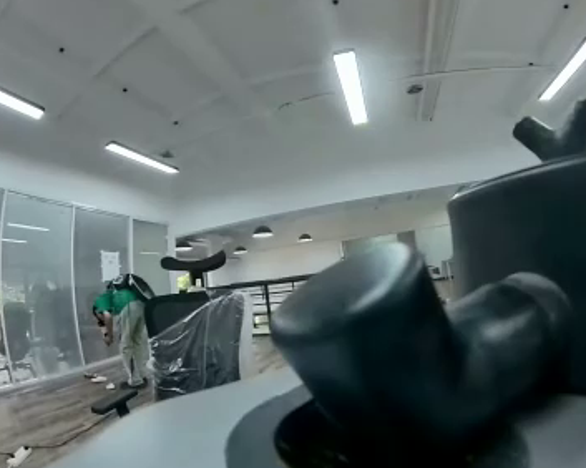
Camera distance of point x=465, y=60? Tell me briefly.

2.28 metres, roughly.

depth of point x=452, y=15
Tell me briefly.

The depth is 1.72 metres.

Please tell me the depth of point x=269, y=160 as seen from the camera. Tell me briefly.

I'd estimate 4.64 metres.

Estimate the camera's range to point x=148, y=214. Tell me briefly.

5.00 metres or so.

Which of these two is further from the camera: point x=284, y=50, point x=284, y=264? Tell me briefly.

The farther one is point x=284, y=264.

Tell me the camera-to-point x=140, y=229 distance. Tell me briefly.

4.85 metres from the camera.

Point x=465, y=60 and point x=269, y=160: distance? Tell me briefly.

Looks like 3.57 metres.

